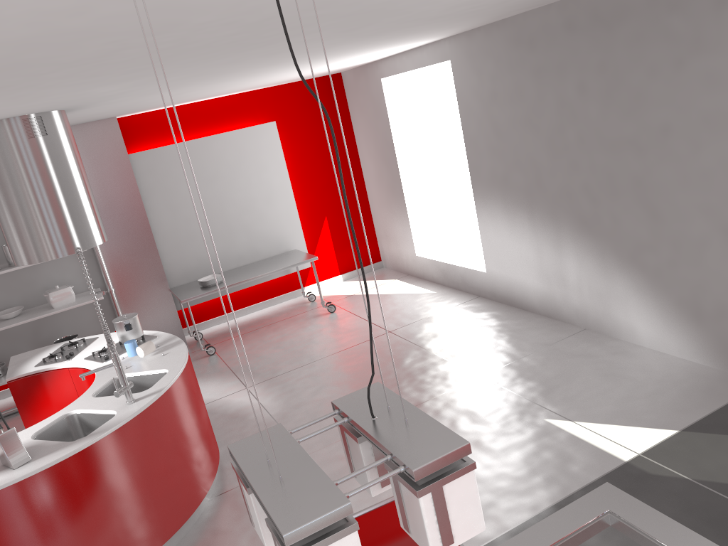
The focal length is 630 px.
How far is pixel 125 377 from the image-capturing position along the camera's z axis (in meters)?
3.56

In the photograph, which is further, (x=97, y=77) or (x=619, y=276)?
(x=619, y=276)

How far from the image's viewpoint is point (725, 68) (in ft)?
11.8

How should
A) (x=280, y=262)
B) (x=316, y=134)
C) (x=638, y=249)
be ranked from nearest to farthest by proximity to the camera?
(x=638, y=249), (x=280, y=262), (x=316, y=134)

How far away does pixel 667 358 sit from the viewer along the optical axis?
4.56 meters

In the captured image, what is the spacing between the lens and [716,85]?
145 inches

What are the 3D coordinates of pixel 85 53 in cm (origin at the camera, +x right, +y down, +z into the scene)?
(-99, -78, 225)

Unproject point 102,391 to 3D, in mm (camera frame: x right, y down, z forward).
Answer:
(-1642, 742, 3952)

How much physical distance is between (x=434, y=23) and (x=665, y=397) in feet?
9.35

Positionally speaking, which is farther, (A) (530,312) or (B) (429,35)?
(A) (530,312)

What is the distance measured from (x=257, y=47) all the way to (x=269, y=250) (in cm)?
447

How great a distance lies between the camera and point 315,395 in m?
5.23

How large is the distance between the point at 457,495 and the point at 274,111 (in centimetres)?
719

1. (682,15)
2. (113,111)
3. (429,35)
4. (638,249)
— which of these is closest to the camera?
(682,15)

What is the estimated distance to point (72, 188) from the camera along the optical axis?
4.32m

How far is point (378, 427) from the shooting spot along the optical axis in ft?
3.38

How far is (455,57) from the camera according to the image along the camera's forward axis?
228 inches

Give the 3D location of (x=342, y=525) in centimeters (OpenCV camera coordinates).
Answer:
(-3, 35, 87)

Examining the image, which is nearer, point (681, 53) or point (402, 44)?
point (681, 53)

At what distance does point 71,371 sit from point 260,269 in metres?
2.78

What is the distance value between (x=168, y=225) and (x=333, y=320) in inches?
83.7

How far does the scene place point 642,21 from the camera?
398 centimetres

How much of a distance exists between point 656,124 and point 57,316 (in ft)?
19.4
